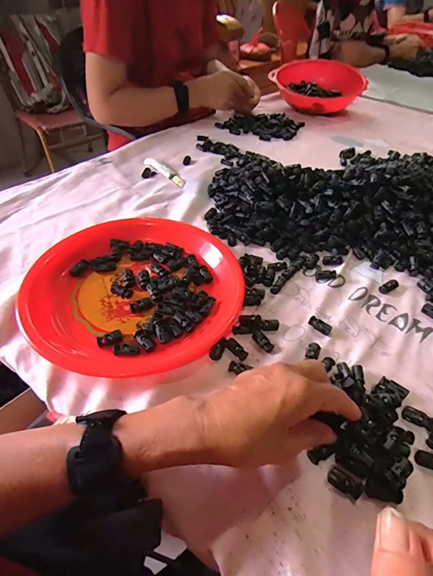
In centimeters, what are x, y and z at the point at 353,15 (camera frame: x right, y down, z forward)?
(44.3, -88.4, 110.5)

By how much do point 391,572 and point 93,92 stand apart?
3.012ft

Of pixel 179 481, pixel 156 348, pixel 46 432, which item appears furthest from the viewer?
pixel 156 348

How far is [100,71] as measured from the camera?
2.424ft

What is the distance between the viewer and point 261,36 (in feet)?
6.094

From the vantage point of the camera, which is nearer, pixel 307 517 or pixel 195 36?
pixel 307 517

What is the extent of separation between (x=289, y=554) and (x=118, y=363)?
222 mm

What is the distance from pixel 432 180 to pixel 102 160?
56.8 cm

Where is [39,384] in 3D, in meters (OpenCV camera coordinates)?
(-0.176, 0.096, 0.339)

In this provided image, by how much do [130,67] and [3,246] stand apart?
539 millimetres

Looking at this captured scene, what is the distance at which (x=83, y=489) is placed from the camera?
23.4 centimetres

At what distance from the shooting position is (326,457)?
304 mm

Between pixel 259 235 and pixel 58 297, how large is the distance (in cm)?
28.4

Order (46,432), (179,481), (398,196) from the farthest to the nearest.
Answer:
1. (398,196)
2. (179,481)
3. (46,432)

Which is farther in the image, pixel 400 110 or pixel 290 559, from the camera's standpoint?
pixel 400 110

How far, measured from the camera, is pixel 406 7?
1774mm

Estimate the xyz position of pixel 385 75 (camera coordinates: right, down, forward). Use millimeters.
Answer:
(549, -693, 1109)

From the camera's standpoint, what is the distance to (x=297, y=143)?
0.767 metres

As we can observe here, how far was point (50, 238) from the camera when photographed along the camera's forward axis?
50.0 cm

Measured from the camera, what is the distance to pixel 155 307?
407 millimetres

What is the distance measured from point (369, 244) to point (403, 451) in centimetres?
29.2

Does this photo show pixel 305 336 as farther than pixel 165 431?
Yes

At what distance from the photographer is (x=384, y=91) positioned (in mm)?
1021
